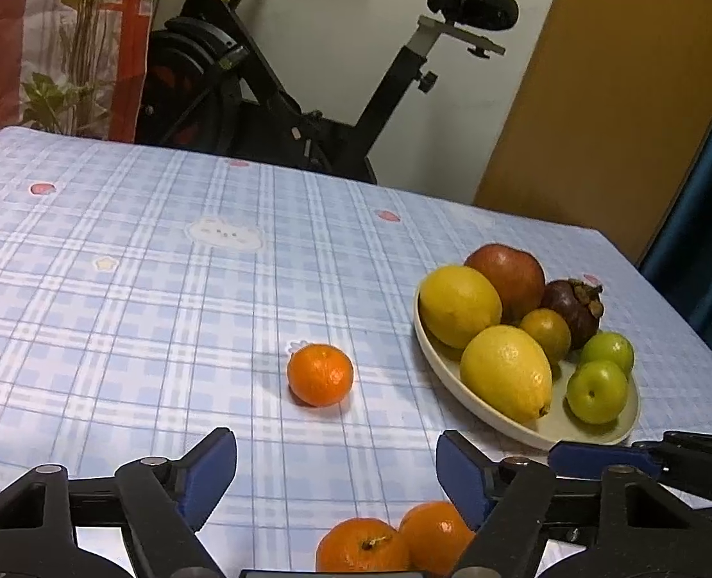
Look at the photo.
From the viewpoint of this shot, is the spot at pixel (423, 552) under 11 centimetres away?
nope
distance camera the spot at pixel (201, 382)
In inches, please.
10.0 inches
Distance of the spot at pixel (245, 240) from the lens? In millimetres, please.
385 millimetres
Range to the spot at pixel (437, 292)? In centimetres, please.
32.0 centimetres
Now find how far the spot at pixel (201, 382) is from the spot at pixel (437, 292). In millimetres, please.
163 millimetres
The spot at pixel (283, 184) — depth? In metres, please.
0.499 metres
